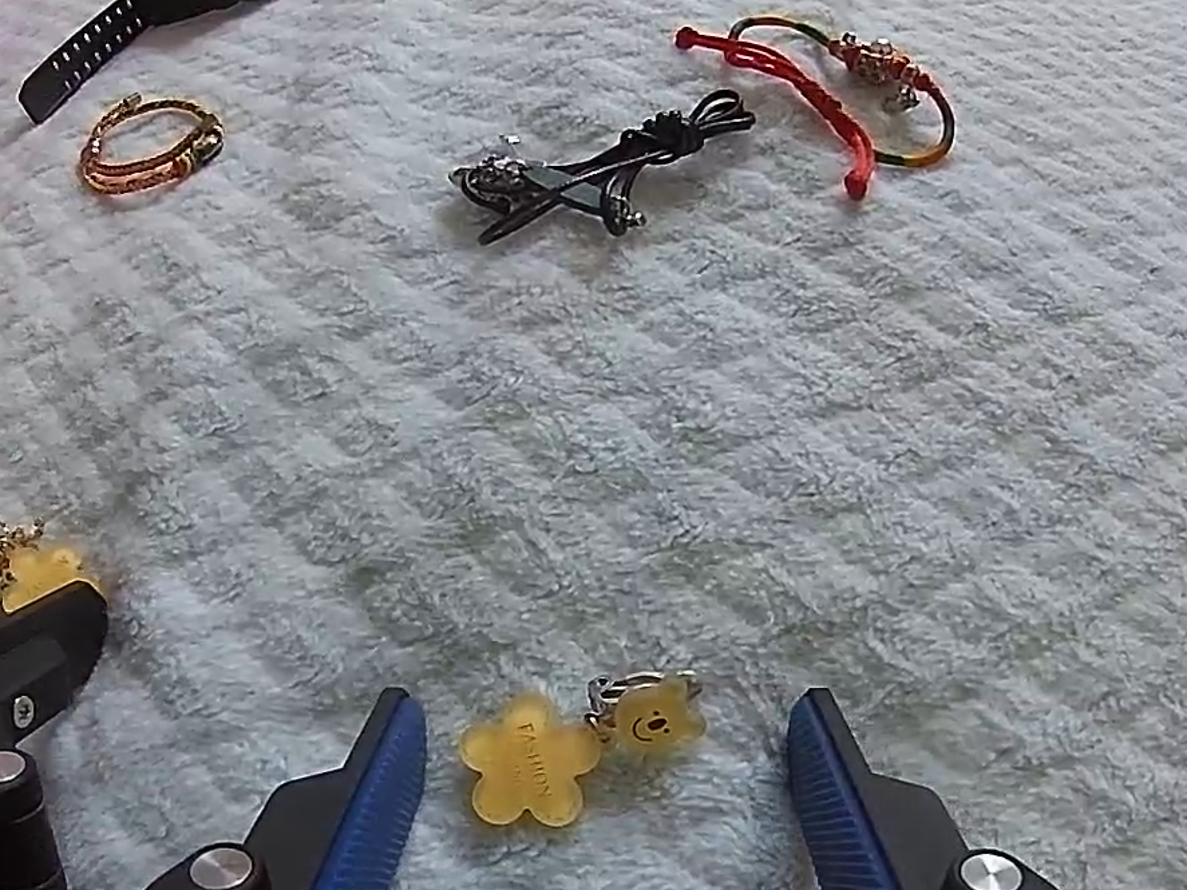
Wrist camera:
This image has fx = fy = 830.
Quick check: the yellow flower charm at (529, 759) wider than 4cm?
A: No
B: Yes
A: No
At what distance from the camera does the yellow flower charm at (529, 759) appear?
A: 7cm
B: 5cm
C: 12cm
C: 12cm
